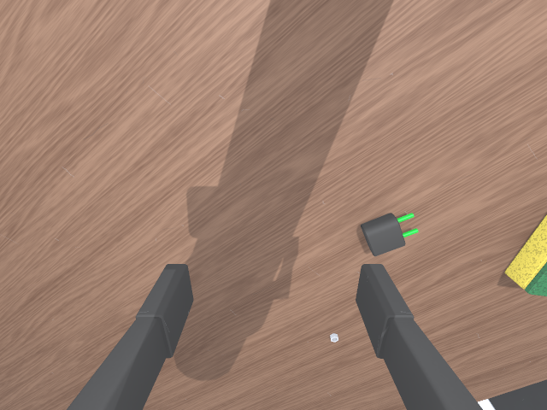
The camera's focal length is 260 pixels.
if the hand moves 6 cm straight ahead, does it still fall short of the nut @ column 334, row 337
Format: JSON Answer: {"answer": true}
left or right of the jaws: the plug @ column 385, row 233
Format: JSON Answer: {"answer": "right"}
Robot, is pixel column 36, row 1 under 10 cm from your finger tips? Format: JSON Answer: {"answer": false}
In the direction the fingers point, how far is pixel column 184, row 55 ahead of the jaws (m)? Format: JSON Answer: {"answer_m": 0.130}
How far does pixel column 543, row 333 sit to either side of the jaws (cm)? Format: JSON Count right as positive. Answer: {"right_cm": 34.9}
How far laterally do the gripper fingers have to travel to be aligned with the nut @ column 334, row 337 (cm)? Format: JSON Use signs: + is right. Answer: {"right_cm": 7.8}
